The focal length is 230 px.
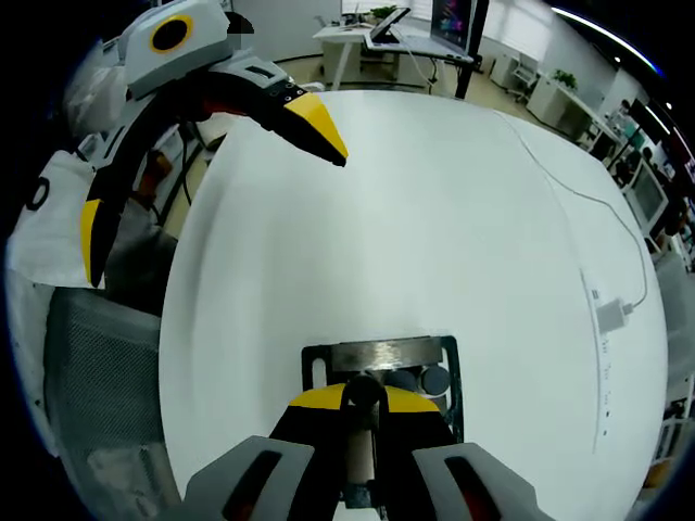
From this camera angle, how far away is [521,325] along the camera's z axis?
0.200 meters

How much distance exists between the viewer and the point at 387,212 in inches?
9.74

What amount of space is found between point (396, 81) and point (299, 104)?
280.5 centimetres

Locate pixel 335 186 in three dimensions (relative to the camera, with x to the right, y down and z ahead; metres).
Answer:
(-0.027, -0.109, 0.262)

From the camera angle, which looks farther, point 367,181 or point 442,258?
point 367,181

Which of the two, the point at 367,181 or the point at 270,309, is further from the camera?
the point at 367,181

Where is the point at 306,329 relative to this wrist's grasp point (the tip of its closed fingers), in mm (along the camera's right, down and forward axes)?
(-49, -15, 73)

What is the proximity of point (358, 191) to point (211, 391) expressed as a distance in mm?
270

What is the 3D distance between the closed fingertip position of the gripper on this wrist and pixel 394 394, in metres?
0.029

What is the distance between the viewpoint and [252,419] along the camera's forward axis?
0.164 metres

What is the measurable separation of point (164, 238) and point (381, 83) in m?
2.733

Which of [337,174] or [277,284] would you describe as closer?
[277,284]

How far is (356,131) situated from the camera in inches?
12.16

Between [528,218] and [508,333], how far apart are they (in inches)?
6.88

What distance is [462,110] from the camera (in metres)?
0.365

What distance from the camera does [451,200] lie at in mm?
258

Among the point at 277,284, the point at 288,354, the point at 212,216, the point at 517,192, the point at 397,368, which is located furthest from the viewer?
the point at 517,192

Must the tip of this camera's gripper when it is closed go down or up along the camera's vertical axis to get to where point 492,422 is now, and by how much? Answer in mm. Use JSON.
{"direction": "down", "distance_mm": 80}

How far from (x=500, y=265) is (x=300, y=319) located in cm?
22.0

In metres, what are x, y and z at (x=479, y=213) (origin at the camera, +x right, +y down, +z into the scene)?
(0.152, -0.080, 0.252)

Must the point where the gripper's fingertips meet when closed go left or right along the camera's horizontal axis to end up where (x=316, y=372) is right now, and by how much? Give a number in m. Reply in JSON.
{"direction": "left", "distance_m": 0.039}

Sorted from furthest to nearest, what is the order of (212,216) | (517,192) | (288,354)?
(517,192)
(212,216)
(288,354)

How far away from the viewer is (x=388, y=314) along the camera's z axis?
0.672ft

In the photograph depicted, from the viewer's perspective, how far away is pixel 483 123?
13.78 inches

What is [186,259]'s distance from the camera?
22.3 cm

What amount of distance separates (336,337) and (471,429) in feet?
0.519

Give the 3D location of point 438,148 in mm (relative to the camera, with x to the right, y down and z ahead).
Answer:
(123, -197, 299)
